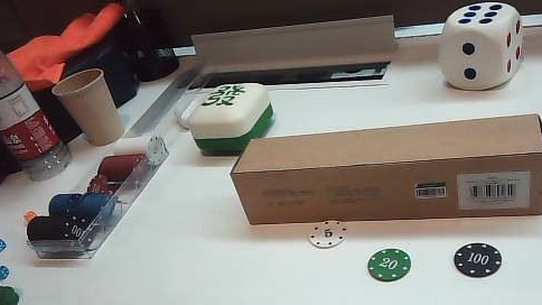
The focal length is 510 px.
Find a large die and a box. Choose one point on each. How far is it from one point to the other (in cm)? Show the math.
Large die: at (482, 39), depth ~ 60.5 cm
Box: at (469, 167), depth ~ 44.6 cm
Gap across the image ~ 17.9 cm
Depth gap = 60.5 - 44.6 = 15.9 cm
Total distance = sqrt(gap across the image**2 + depth gap**2) = sqrt(17.9**2 + 15.9**2) = 23.9 cm
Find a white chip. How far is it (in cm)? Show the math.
Location: (327, 234)
Edge pixels: (309, 234), (345, 234)
Apparent span = 345 - 309 = 36 px
Physical span ~ 3.7 cm
Distance = focal length * physical span / apparent span = 510 * 3.7 / 36 = 52.4 cm
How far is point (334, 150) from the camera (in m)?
0.50
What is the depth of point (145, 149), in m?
0.66
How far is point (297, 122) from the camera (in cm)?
69.9
